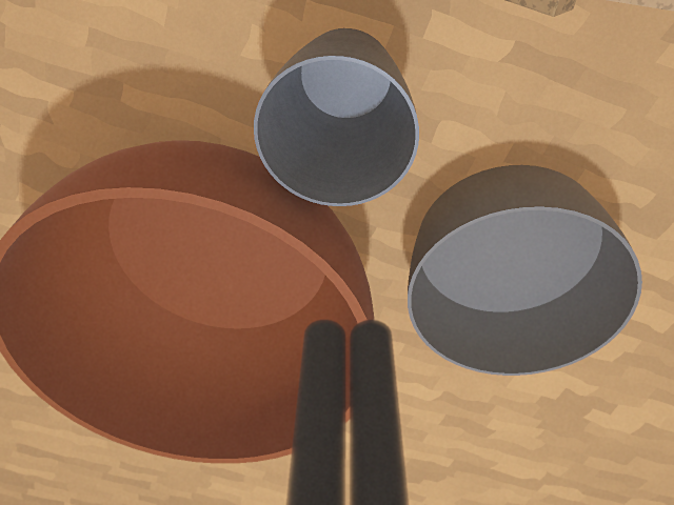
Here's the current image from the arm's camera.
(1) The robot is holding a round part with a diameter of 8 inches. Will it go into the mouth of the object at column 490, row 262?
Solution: No
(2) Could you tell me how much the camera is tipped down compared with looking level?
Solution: 52°
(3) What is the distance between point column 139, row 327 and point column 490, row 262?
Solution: 8 inches
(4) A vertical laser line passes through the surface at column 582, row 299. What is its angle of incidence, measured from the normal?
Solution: 80°
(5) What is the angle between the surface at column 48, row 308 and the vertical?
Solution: 12°
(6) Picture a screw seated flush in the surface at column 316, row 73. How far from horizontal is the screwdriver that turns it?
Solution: 90°
